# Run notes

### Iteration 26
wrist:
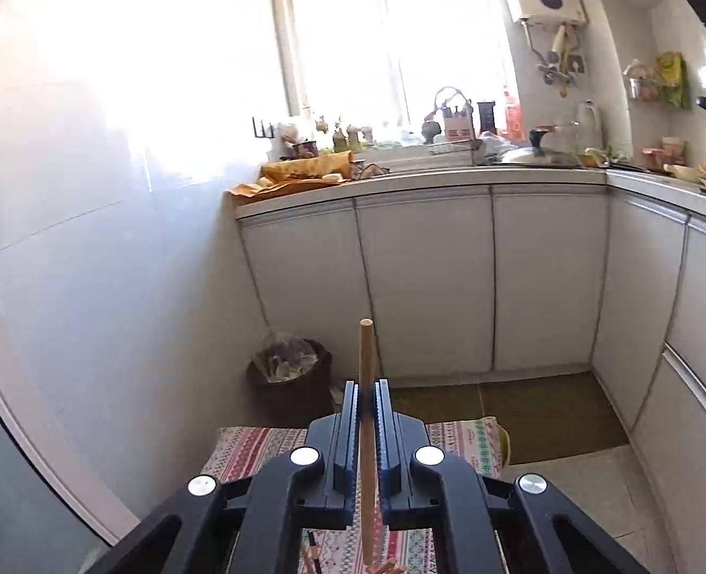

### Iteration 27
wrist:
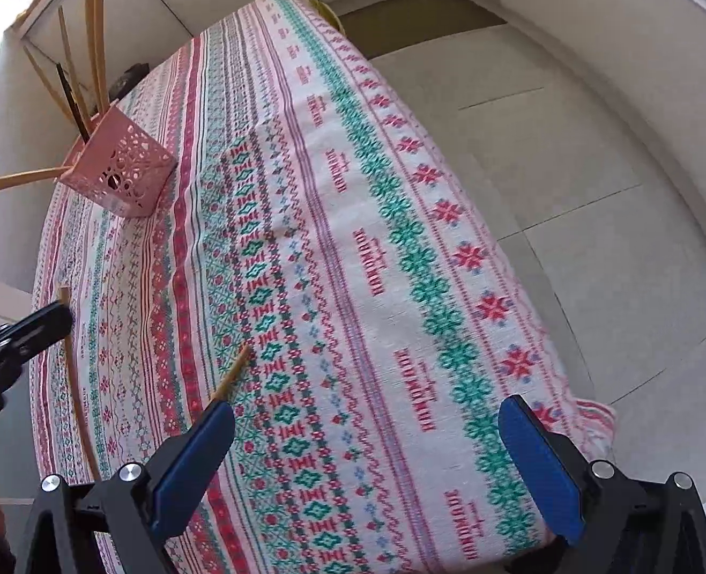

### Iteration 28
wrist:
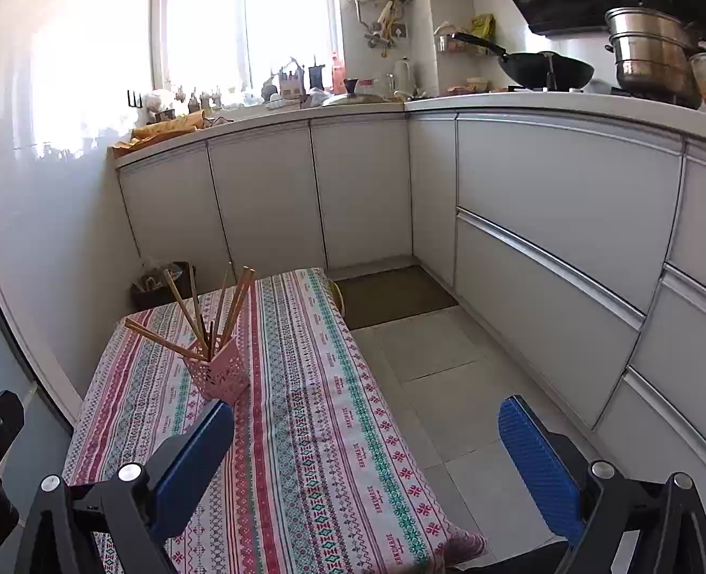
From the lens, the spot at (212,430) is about 93 millimeters away.
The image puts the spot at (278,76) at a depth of 1485 millimeters.
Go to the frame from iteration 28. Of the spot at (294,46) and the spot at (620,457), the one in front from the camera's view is the spot at (620,457).
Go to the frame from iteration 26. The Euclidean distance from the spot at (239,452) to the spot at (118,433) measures 269 millimeters.
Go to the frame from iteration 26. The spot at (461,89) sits 1289 millimeters from the camera.
